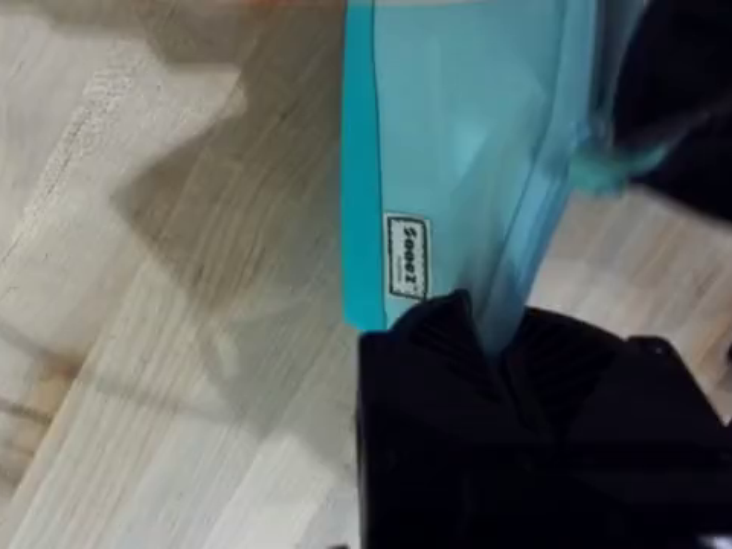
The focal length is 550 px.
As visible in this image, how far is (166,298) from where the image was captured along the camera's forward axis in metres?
0.236

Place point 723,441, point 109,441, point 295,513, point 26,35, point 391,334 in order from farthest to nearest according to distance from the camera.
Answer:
1. point 295,513
2. point 109,441
3. point 26,35
4. point 391,334
5. point 723,441

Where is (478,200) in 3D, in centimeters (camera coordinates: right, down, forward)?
(3.6, -2.4, 18.0)

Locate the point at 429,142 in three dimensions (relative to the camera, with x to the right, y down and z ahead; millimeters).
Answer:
(21, -44, 189)

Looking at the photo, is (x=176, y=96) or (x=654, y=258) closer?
(x=176, y=96)

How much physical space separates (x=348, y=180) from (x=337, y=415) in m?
0.123

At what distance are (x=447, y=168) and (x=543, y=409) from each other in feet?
0.271

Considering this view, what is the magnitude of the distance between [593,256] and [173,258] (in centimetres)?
20.8

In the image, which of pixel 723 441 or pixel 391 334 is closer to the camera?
pixel 723 441

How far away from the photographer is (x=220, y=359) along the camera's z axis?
0.250 metres

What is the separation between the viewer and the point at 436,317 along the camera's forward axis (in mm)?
173

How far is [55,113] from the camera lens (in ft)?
0.673

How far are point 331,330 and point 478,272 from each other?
100 millimetres

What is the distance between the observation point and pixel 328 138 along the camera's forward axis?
236 mm

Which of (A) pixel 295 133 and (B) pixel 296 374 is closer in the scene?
(A) pixel 295 133

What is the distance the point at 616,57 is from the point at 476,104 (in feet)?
0.133

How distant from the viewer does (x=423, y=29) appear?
0.184m

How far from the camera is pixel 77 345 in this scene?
230 millimetres

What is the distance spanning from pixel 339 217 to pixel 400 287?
5.6 cm

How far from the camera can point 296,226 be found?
24.3 cm

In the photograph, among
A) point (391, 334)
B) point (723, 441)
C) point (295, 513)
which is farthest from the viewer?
point (295, 513)

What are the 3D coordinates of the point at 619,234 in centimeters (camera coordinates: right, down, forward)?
(13.1, -2.1, 29.3)

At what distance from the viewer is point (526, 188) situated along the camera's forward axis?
0.170 m
